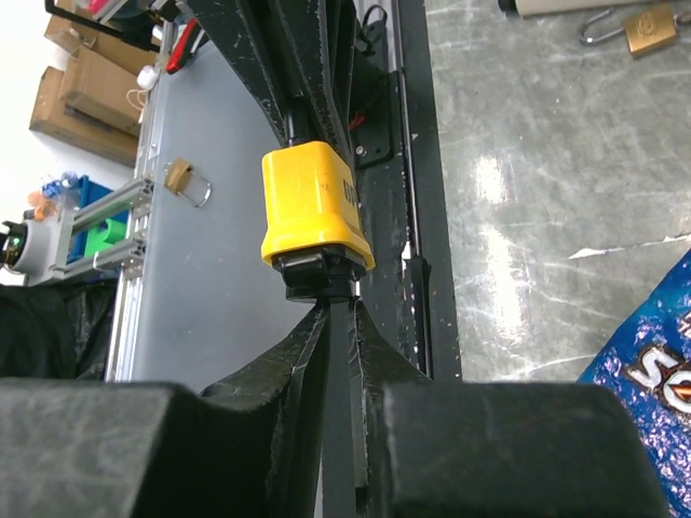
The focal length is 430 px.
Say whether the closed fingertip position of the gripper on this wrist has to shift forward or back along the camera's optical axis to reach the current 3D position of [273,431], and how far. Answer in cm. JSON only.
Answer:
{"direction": "back", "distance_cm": 7.5}

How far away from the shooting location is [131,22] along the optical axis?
4.698 feet

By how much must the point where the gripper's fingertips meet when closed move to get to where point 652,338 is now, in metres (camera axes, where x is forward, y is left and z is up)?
(0.132, -0.206, -0.036)

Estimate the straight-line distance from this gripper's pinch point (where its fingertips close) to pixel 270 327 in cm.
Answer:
38.6

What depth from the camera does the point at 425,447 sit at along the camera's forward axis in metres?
0.04

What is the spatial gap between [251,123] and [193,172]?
0.448 ft

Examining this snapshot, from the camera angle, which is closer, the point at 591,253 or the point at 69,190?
the point at 591,253

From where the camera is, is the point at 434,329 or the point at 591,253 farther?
the point at 434,329

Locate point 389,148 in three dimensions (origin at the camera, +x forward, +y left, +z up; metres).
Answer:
(0.476, -0.040, 0.121)

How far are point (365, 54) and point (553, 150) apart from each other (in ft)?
0.92

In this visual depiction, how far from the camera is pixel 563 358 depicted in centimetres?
33.3

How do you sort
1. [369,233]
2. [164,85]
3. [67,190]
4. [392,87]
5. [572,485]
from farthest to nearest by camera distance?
[67,190], [164,85], [392,87], [369,233], [572,485]

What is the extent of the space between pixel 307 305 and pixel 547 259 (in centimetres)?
26.3

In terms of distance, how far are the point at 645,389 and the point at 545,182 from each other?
0.18 m

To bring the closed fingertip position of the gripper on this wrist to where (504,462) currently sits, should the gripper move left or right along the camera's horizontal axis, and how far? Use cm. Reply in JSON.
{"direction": "right", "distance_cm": 1.6}

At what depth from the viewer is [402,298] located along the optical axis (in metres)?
0.43

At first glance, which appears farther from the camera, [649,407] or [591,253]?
[591,253]

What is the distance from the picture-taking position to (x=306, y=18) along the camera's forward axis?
128mm

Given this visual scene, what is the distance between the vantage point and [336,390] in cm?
43.9

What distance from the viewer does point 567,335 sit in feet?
1.10

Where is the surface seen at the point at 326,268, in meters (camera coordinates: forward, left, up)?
(0.120, 0.008, -0.003)

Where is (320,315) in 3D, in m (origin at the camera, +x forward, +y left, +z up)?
(0.128, 0.010, -0.018)

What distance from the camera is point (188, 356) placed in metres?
0.59

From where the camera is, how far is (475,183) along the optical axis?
1.360 feet

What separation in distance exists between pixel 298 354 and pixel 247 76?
3.68 inches

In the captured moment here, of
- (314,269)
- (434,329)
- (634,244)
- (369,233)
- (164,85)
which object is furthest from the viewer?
(164,85)

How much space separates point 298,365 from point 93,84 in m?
2.39
